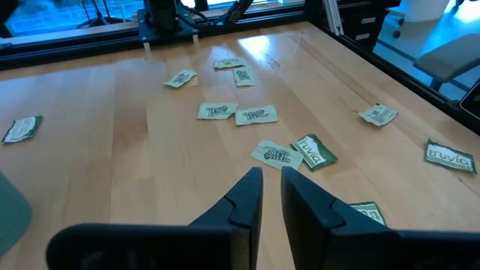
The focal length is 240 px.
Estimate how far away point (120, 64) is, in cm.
48.2
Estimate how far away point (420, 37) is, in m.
2.388
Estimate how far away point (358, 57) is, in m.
0.490
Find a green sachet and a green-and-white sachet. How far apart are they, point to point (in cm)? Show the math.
Green sachet: at (319, 157), depth ≈ 30.2 cm
Green-and-white sachet: at (212, 111), depth ≈ 37.1 cm
Offset across the image ≈ 15.5 cm
Depth offset = 37.1 - 30.2 = 6.9 cm
Total distance = sqrt(offset across the image^2 + depth offset^2) = sqrt(15.5^2 + 6.9^2) = 17.0 cm
